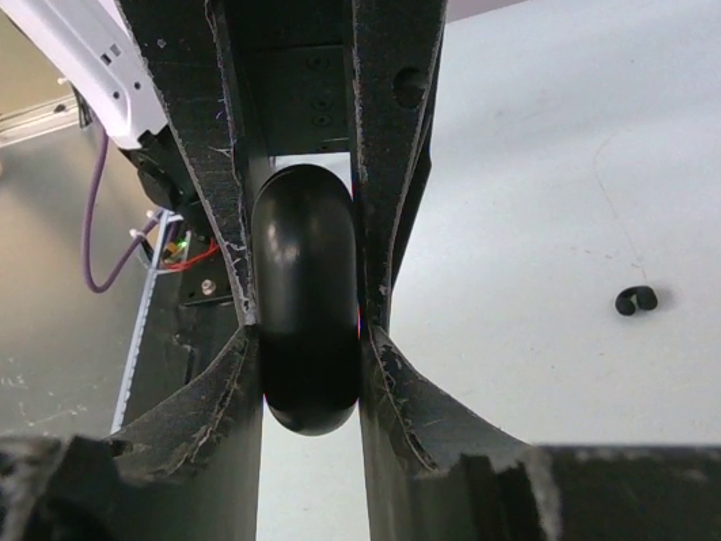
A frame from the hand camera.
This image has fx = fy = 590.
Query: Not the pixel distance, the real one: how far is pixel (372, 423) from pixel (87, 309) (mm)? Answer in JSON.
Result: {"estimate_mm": 561}
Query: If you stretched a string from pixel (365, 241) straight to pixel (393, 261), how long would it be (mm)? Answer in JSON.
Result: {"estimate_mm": 16}
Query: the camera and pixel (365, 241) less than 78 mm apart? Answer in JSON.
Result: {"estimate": false}
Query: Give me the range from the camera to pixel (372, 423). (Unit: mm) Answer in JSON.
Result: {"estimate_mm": 105}
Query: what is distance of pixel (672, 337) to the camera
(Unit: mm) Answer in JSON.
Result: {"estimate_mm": 413}
